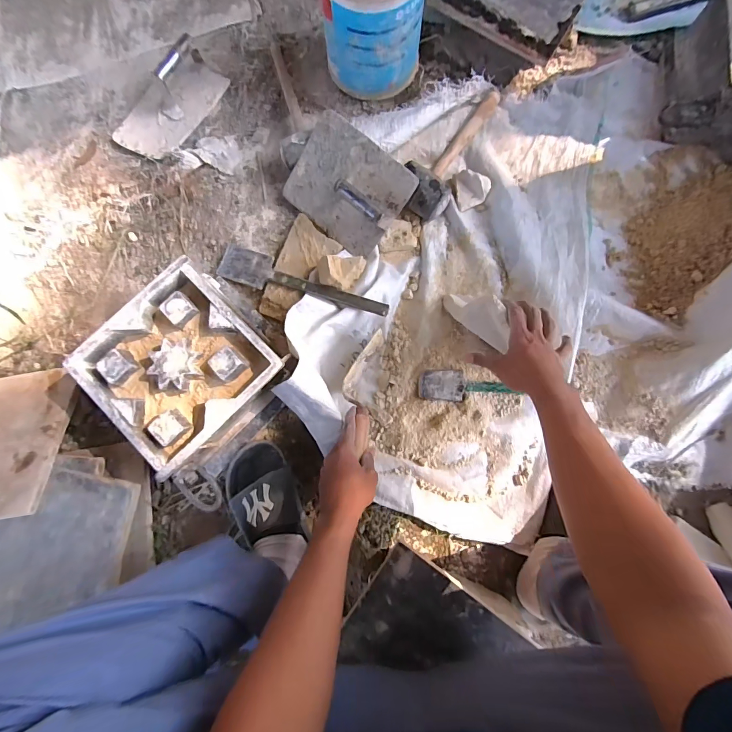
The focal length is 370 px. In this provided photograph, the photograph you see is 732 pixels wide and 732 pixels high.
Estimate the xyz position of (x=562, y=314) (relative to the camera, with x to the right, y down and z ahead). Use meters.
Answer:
(0.334, -0.087, 0.623)

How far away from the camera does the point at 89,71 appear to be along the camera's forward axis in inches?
30.04

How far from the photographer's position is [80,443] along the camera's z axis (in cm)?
64.6

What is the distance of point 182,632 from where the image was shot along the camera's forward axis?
0.38m

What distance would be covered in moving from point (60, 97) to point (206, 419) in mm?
784

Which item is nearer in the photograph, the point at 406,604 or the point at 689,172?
the point at 406,604

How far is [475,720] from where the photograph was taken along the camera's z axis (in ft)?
1.13

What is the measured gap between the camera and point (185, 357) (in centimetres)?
52.7

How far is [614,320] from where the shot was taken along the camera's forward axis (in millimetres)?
625

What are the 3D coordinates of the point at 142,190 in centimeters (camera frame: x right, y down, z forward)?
(-42.7, -33.4, 69.9)

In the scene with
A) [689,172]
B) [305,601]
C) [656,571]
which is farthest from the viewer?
[689,172]

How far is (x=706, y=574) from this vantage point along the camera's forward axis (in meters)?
0.29

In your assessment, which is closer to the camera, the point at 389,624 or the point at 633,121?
the point at 389,624

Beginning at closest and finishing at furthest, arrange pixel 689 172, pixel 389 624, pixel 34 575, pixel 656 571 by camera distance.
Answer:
1. pixel 656 571
2. pixel 389 624
3. pixel 34 575
4. pixel 689 172

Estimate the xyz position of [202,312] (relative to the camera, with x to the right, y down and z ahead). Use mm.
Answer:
(-248, -82, 557)

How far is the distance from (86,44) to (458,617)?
1.27 metres

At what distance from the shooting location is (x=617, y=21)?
0.72 m

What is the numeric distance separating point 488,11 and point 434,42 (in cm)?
11.1

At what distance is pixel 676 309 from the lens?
62.4cm

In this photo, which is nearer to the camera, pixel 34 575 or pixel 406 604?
pixel 406 604

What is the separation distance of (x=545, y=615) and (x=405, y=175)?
2.312 feet

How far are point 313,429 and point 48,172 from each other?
2.440 ft

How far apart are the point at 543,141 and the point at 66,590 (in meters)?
1.12
